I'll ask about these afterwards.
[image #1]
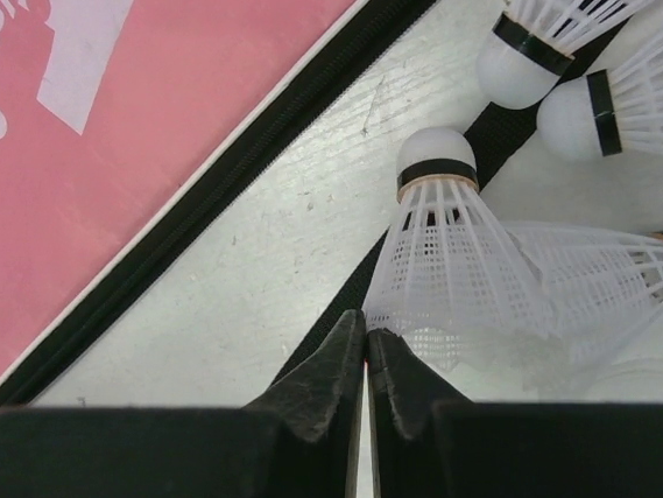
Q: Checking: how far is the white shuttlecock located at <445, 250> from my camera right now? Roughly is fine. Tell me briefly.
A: Around 0.15 m.
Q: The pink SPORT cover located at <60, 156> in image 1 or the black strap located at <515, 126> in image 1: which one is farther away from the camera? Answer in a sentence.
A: The pink SPORT cover is the more distant one.
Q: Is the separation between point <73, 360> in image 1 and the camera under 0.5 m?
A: yes
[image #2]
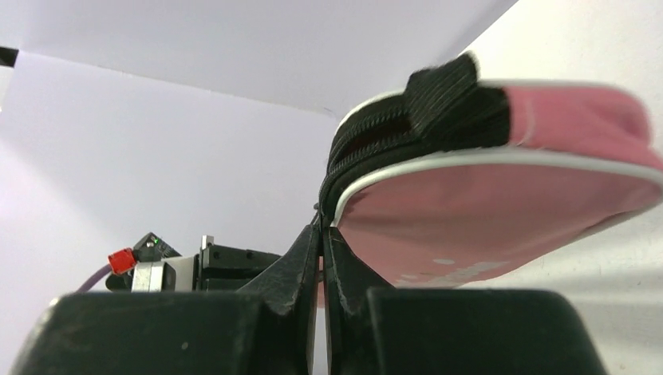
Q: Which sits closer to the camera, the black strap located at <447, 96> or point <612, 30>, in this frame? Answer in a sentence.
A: The black strap located at <447, 96> is closer.
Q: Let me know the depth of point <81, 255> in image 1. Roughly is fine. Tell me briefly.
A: 0.22 m or so.
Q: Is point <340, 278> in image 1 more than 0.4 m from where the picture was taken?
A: no
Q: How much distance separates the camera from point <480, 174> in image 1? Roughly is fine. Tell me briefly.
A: 0.18 m, roughly.
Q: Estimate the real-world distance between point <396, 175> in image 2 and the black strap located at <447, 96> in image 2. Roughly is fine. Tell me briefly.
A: roughly 0.03 m
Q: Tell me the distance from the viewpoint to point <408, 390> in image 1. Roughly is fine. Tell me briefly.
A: Close to 0.09 m.
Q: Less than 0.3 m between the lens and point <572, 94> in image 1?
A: yes
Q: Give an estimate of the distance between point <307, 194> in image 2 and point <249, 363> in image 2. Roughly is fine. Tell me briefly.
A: Approximately 0.92 m.
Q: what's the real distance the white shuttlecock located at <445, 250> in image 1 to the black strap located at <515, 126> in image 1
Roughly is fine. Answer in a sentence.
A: That's roughly 0.06 m.
